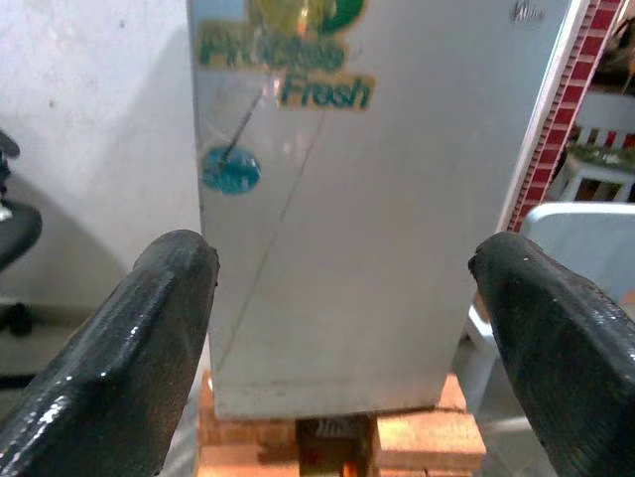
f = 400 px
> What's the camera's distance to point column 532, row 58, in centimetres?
about 49.1cm
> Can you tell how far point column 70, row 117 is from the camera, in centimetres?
about 93.8cm
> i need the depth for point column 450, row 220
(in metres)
about 0.594m
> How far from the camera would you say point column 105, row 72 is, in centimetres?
about 89.9cm
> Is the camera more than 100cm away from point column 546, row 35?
no
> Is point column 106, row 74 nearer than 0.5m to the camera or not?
no
